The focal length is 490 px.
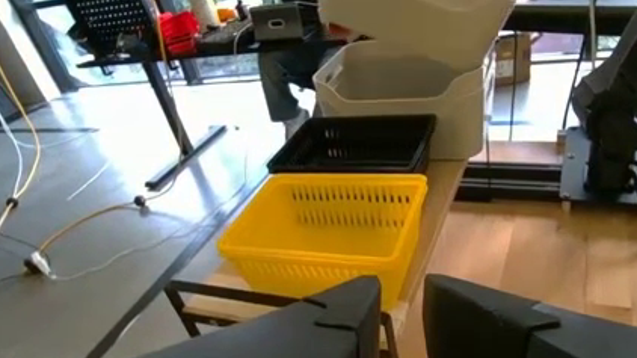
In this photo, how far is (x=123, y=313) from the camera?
2.09m

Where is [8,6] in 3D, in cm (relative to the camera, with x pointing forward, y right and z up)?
(451.4, -264.8, 146.5)

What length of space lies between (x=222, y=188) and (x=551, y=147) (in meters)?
2.34

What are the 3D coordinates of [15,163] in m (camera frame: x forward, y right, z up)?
(3.939, -2.308, 0.106)

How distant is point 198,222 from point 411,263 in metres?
2.32

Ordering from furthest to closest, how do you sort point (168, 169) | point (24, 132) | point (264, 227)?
point (24, 132)
point (168, 169)
point (264, 227)

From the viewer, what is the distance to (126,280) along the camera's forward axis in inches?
90.77

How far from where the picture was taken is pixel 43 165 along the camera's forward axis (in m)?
3.81

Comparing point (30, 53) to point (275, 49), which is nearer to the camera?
point (275, 49)

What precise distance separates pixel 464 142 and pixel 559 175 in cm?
28.4

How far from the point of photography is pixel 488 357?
69mm

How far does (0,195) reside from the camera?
137.16 inches

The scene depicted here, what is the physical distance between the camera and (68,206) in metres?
3.12

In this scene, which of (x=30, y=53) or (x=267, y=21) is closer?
(x=267, y=21)

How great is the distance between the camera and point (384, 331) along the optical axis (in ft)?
1.14

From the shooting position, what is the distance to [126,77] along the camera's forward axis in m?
4.99

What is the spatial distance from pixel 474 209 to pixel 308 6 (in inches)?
68.06

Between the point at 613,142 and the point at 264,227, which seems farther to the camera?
the point at 613,142

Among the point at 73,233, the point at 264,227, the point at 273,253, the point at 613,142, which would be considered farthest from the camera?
the point at 73,233

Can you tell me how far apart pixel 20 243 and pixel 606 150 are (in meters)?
3.05

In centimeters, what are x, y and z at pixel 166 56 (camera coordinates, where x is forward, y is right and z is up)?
(239.8, -70.3, 56.8)

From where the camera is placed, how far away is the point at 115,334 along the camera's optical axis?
78.12 inches

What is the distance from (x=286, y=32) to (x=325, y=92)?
5.780ft
